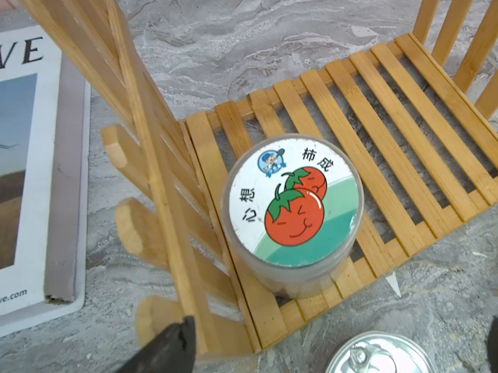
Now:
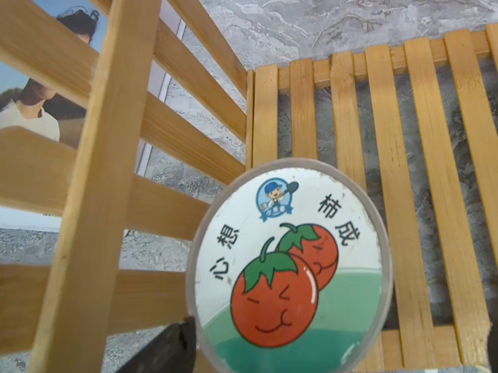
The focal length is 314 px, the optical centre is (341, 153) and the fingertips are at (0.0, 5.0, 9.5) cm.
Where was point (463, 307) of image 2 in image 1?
[398, 224]
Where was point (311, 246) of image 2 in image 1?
[306, 179]
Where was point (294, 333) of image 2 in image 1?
[315, 228]
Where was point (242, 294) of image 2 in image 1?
[272, 223]
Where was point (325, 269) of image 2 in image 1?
[320, 188]
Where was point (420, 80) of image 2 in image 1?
[320, 97]
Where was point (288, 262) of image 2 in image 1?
[296, 193]
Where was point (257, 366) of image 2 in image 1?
[299, 256]
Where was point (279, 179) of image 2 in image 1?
[270, 150]
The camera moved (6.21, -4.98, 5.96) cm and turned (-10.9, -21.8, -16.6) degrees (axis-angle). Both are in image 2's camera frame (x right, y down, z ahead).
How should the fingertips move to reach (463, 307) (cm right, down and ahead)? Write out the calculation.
Match in image 1: (398, 224)
Lens distortion: small
With the camera's turn undone = (398, 224) rotated by (10.9, 21.8, 16.6) degrees = (514, 202)
Disparity in y = 202 - 307 = -105 px
Pixels from centre = 202 - 153 = 49 px
Depth = (focal length * move down - pixels from centre * move ahead) / disparity = (314 * (-4.98) - 49 * 5.96) / (-105) = (-1563.72 - 292.04) / (-105) = -1855.76 / (-105) = 17.7 cm
Right of the camera ≈ 6.9 cm
Down from the camera ≈ 8.1 cm
From the fingertips = (right, down, depth) - fingertips = (6.9, 8.1, 17.7) - (0.0, 5.0, 9.5) = (6.9, 3.1, 8.2) cm
Is that point where the fingertips would close? no
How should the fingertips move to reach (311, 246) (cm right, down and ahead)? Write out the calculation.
Match in image 1: (306, 179)
Lens distortion: small
With the camera's turn undone = (306, 179) rotated by (10.9, 21.8, 16.6) degrees = (429, 125)
Disparity in y = 125 - 246 = -121 px
Pixels from centre = 125 - 153 = -28 px
Depth = (focal length * move down - pixels from centre * move ahead) / disparity = (314 * (-4.98) - (-28) * 5.96) / (-121) = (-1563.72 - (-166.88)) / (-121) = -1396.84 / (-121) = 11.5 cm
Right of the camera ≈ -1.1 cm
Down from the camera ≈ 3.2 cm
From the fingertips = (right, down, depth) - fingertips = (-1.1, 3.2, 11.5) - (0.0, 5.0, 9.5) = (-1.1, -1.8, 2.0) cm
Is that point where the fingertips would close? no
